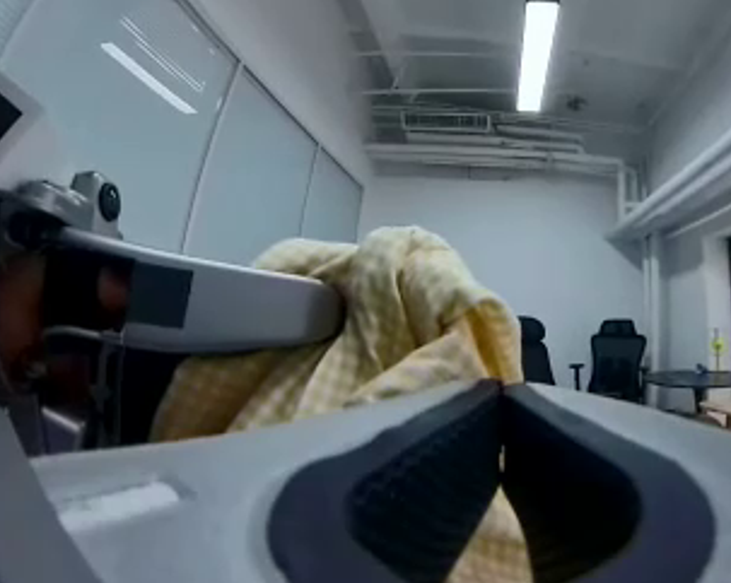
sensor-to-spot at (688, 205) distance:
7.0ft.
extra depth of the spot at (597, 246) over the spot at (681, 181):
5.8ft.
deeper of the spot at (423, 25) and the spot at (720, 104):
The spot at (423, 25).
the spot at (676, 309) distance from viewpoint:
9.3ft.
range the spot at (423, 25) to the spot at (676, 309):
12.6ft.
